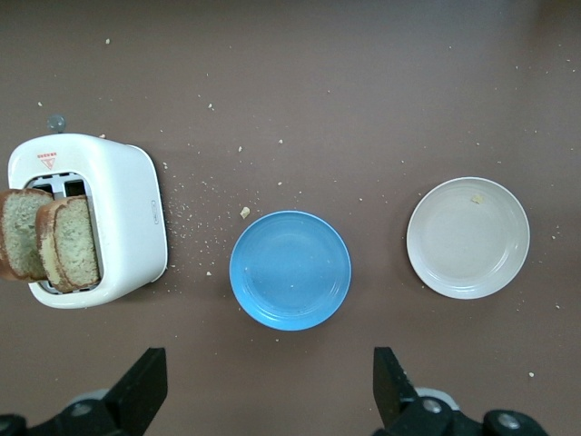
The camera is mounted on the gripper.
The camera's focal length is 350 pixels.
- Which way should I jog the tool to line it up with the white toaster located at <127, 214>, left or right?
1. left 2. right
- 1
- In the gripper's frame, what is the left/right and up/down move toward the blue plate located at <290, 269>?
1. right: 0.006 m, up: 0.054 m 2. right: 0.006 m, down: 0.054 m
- 2
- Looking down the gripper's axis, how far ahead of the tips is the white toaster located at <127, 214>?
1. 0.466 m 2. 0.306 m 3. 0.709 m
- 2
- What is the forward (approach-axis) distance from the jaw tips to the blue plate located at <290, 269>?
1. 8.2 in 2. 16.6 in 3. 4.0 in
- 2
